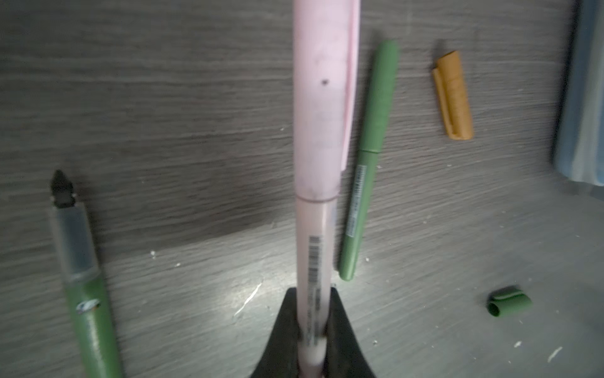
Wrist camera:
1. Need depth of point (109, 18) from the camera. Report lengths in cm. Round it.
9
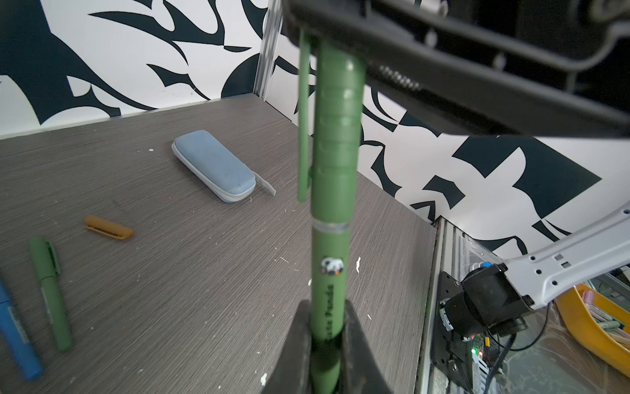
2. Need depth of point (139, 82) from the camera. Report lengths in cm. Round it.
48
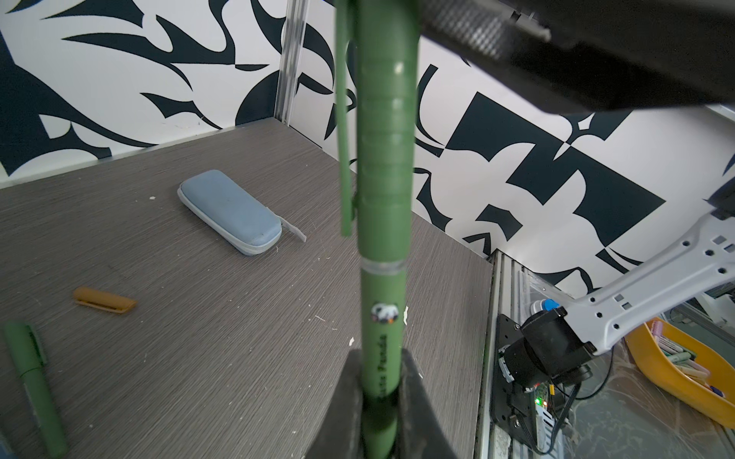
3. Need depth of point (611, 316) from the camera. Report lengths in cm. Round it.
33
